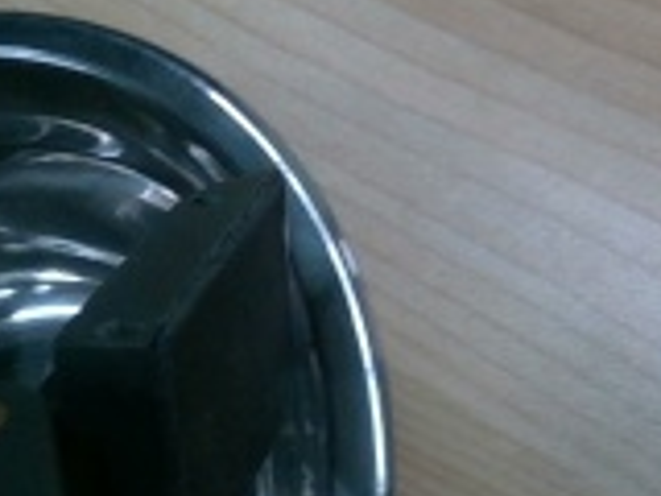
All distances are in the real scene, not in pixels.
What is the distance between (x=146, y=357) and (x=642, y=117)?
11.4 cm

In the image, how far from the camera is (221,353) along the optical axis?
0.267 ft

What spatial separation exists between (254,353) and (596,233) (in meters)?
0.082

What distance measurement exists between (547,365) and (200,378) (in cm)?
8.3

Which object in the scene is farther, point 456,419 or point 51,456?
point 456,419

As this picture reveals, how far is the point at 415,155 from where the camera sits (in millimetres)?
165

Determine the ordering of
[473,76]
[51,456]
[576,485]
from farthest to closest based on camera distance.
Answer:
[473,76] > [576,485] > [51,456]

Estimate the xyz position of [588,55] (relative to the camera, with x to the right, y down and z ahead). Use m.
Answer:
(0.049, -0.036, 0.162)

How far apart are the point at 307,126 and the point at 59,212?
0.151 feet

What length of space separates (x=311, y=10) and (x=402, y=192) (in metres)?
0.046

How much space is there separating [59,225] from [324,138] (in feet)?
0.157

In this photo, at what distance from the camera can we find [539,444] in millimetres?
142

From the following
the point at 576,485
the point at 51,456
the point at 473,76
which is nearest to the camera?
the point at 51,456

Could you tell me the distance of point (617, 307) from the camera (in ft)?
0.477

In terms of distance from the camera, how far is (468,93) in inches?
6.55

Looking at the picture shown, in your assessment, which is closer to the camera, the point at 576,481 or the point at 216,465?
the point at 216,465

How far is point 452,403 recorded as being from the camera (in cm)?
14.8

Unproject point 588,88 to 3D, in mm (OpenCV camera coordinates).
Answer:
(48, -29, 160)

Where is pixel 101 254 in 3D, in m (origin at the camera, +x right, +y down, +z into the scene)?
(-0.037, 0.001, 0.158)

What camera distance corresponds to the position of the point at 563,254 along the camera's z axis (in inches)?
5.94

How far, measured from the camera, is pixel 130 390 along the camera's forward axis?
72 millimetres

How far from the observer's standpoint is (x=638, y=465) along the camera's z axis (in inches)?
5.38

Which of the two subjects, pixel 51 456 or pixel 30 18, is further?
pixel 30 18
